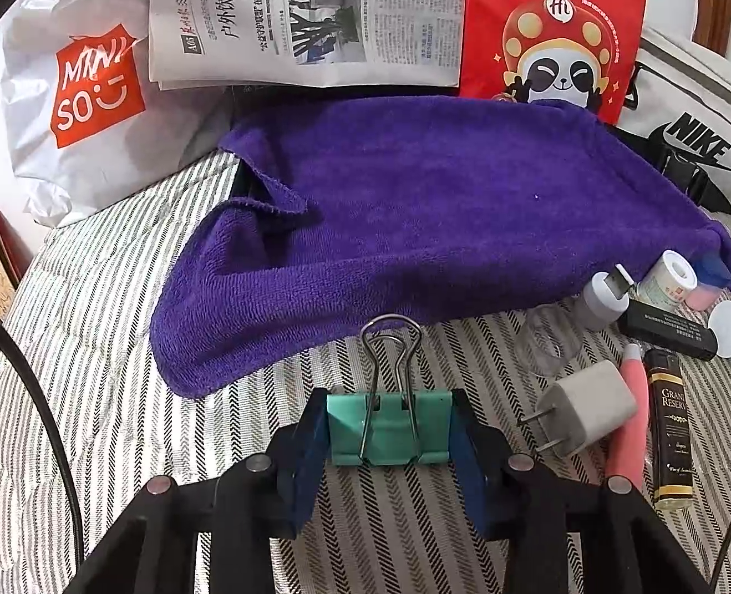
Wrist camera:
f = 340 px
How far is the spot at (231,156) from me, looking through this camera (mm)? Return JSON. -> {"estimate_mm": 276}
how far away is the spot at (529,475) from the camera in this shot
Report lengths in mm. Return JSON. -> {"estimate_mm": 64}
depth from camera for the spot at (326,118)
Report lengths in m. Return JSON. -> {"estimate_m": 0.252}
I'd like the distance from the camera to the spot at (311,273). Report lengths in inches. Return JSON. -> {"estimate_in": 4.7}
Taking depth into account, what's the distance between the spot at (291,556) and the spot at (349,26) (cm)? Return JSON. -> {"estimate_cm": 33.6}
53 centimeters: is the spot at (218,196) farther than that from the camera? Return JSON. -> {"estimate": false}
